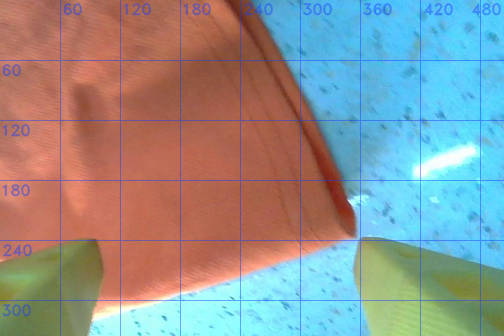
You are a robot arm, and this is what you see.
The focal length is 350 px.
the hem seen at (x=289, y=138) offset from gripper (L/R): Right by 0.023 metres.
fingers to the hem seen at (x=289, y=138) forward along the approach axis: 0.044 metres.
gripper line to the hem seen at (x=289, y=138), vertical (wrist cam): Up by 0.013 metres.
